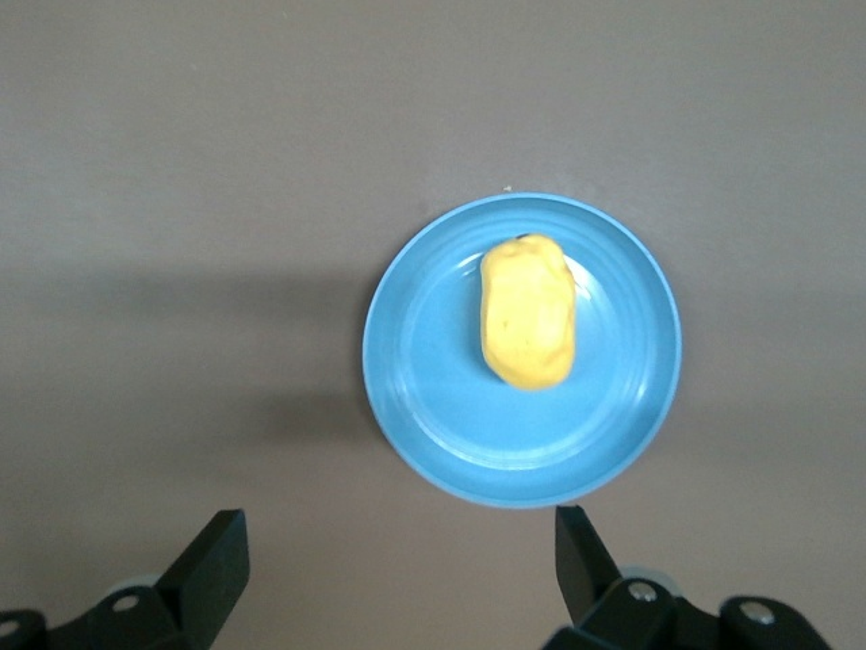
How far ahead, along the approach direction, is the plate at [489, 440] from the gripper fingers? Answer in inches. Approximately 6.9 inches
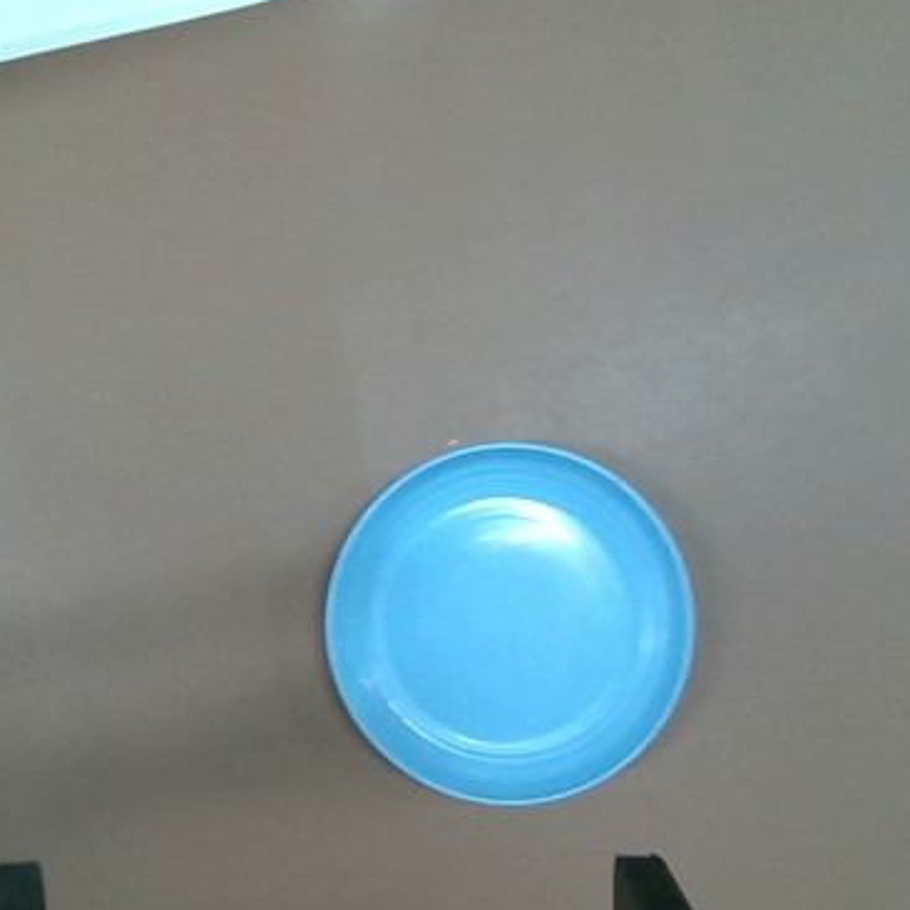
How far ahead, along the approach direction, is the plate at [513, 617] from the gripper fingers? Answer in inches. Approximately 14.5 inches
